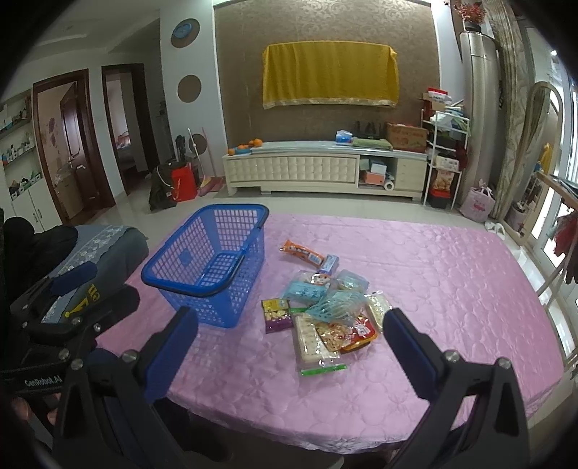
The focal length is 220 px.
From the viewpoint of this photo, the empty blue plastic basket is 491 millimetres away.
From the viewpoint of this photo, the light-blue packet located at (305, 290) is 382 millimetres away.
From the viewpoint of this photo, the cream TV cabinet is 1580 millimetres away.
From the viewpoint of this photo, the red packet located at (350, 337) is 305 millimetres away.
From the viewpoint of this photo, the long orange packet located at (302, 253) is 480 millimetres away.
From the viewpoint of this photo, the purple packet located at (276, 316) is 365 millimetres away.
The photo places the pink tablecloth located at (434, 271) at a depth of 422 millimetres.
